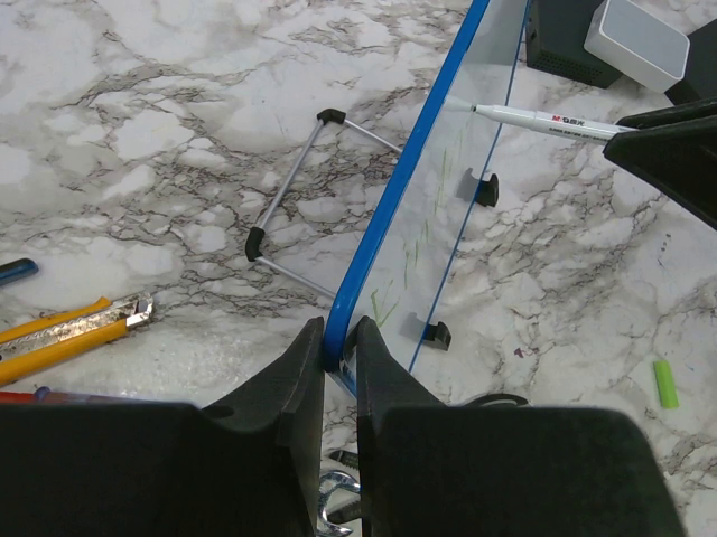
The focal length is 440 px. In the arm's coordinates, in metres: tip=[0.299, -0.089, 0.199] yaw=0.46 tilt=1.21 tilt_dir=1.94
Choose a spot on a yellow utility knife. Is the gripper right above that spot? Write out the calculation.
Yellow utility knife: pixel (40, 344)
Going straight down, the gripper lands at: (342, 329)
Error right in the image ~ -0.162 m
Error up in the image ~ 0.016 m (as if seen from straight overhead; perspective puts the point's pixel below the landing spot)
Image right, in the arm's axes = (cos(yaw), sin(yaw)) = (cos(0.46), sin(0.46)) = (0.896, 0.444)
Image up, in the arm's axes = (-sin(yaw), cos(yaw)) = (-0.444, 0.896)
Move = error right * image right + error up * image up = -0.162 * (0.896, 0.444) + 0.016 * (-0.444, 0.896) = (-0.152, -0.058) m
New position = tip + move = (0.299, -0.089) + (-0.152, -0.058) = (0.147, -0.147) m
Length of the move = sqrt((-0.152)**2 + (-0.058)**2) = 0.163 m
Lined up (within 0.02 m)? 0.163 >= 0.02, so no
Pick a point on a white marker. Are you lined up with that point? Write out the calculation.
White marker: pixel (551, 123)
Going straight down, the gripper lands at: (342, 329)
Error right in the image ~ 0.105 m
Error up in the image ~ 0.109 m
Image right, in the arm's axes = (cos(yaw), sin(yaw)) = (cos(0.46), sin(0.46)) = (0.896, 0.444)
Image up, in the arm's axes = (-sin(yaw), cos(yaw)) = (-0.444, 0.896)
Move = error right * image right + error up * image up = 0.105 * (0.896, 0.444) + 0.109 * (-0.444, 0.896) = (0.046, 0.144) m
New position = tip + move = (0.299, -0.089) + (0.046, 0.144) = (0.345, 0.055) m
Length of the move = sqrt(0.046**2 + 0.144**2) = 0.151 m
Lined up (within 0.02 m)? 0.151 >= 0.02, so no
